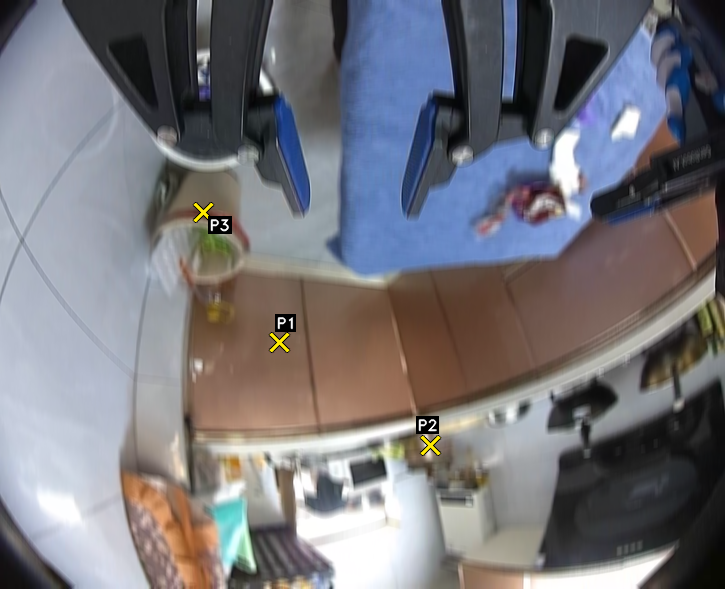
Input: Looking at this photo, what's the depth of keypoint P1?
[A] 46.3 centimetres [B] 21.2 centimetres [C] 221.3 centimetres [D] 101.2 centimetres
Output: D
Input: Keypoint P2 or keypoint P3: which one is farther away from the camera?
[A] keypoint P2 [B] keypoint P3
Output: A
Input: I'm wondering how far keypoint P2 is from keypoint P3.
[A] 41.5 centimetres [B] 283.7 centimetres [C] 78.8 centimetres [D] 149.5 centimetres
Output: D
